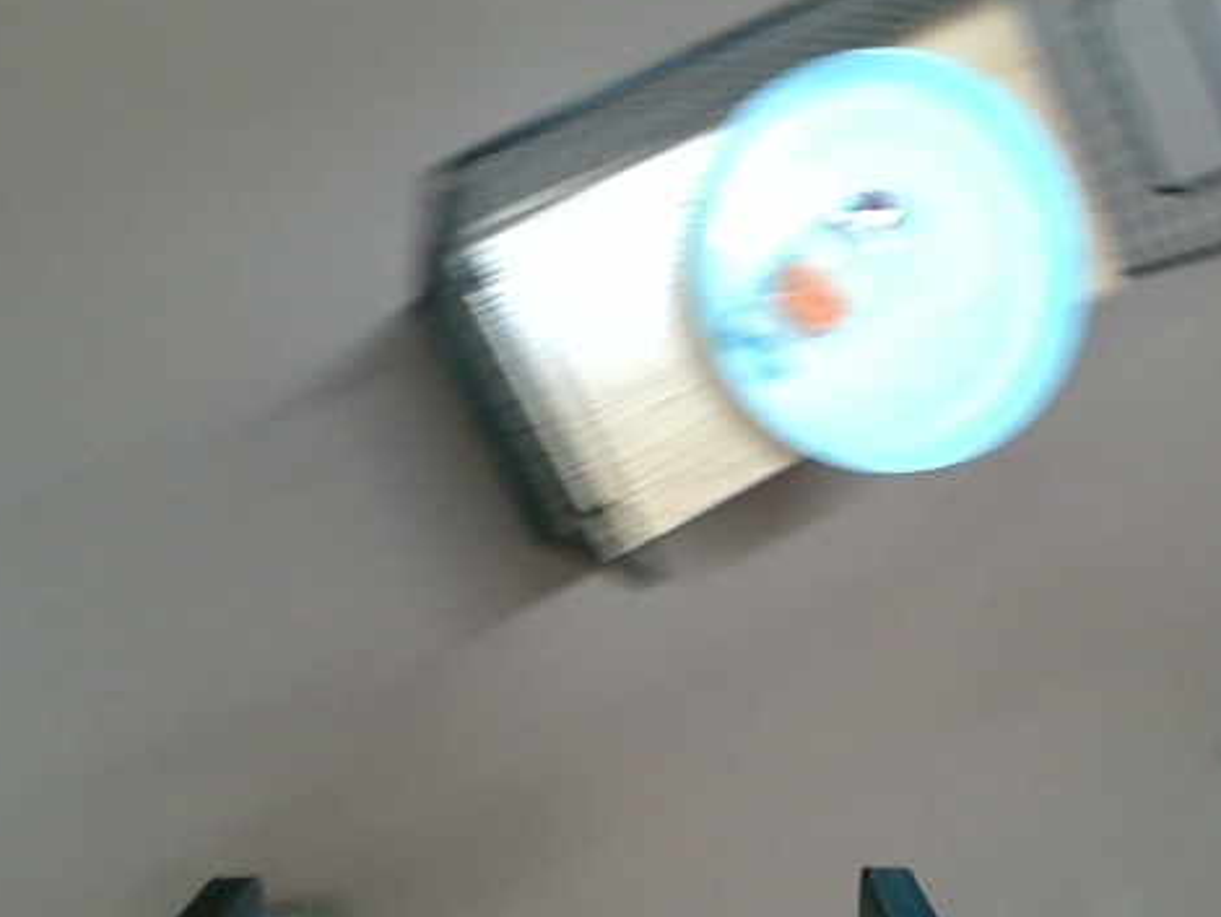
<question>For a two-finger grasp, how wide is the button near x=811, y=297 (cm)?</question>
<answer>3.4</answer>
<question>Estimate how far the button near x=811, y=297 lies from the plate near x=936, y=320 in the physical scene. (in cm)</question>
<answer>6.3</answer>
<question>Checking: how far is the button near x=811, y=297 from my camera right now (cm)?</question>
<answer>43.2</answer>
